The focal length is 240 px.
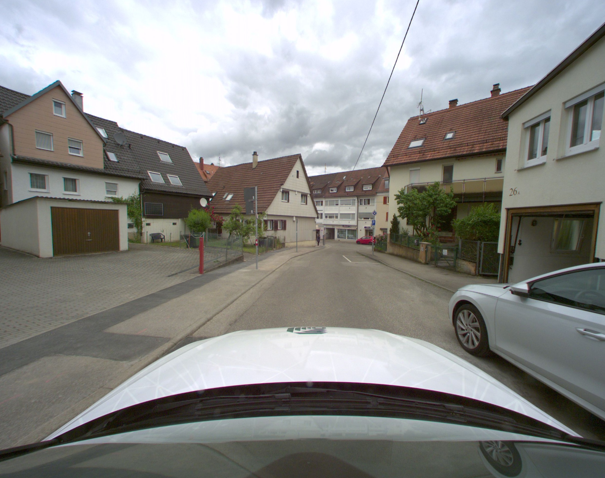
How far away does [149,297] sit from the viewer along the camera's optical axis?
5553mm

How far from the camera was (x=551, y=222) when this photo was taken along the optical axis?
26.2 ft

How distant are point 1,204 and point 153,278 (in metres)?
16.5

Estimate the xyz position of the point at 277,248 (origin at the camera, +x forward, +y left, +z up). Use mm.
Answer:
(22721, 2333, -915)

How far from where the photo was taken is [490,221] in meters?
9.57

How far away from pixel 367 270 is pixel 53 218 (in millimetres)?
13929

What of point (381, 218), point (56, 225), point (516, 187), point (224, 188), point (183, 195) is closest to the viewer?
point (516, 187)

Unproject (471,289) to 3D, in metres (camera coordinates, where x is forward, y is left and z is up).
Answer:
(3.35, -2.36, -0.69)

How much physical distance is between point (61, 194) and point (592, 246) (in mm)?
24990

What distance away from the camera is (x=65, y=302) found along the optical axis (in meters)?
5.07

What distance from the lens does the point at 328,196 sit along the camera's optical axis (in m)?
51.1

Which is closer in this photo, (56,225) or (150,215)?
(56,225)

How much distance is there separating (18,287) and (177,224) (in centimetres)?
1776

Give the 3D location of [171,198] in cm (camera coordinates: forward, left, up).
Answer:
(2237, 1225, 372)

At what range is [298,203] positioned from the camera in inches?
1059

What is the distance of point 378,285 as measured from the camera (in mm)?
7704

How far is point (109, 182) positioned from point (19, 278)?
1368 centimetres

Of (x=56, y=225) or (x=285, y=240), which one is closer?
(x=56, y=225)

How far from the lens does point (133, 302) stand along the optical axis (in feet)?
16.7

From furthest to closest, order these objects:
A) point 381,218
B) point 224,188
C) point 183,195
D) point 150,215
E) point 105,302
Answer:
1. point 381,218
2. point 224,188
3. point 183,195
4. point 150,215
5. point 105,302

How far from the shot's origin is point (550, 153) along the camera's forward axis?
6544mm

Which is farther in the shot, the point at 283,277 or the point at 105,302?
the point at 283,277

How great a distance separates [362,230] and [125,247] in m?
39.9
